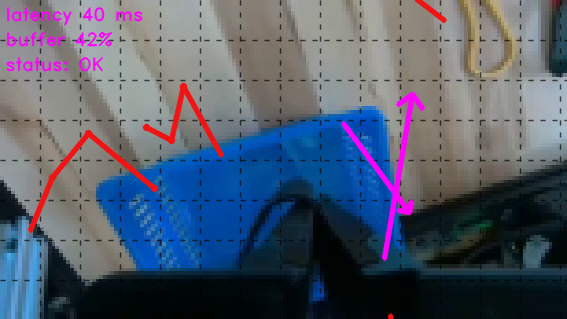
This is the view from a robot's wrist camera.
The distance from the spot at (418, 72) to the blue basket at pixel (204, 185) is 16.9 centimetres.
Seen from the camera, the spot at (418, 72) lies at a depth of 19.3 centimetres.
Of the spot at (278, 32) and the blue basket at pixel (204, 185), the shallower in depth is the spot at (278, 32).
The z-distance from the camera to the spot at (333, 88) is 19.3 centimetres.
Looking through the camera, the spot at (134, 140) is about 19.5 centimetres away.
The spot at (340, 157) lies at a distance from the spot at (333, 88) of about 4.9 centimetres.
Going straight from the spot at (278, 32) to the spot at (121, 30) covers 9.5 centimetres.
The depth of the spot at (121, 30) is 17.1 centimetres.
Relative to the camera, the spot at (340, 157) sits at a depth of 21.0 centimetres.
